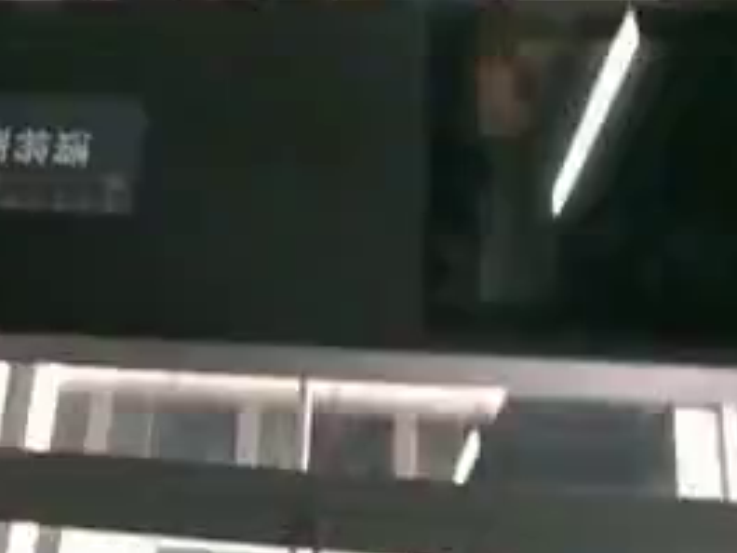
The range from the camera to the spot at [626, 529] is 2.85 m.
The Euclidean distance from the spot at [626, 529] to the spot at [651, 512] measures 0.07 m.
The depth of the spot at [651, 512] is 2.87 m.
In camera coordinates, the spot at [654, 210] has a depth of 0.45 m.
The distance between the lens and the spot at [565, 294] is 0.44 m.
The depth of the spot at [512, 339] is 0.43 m.
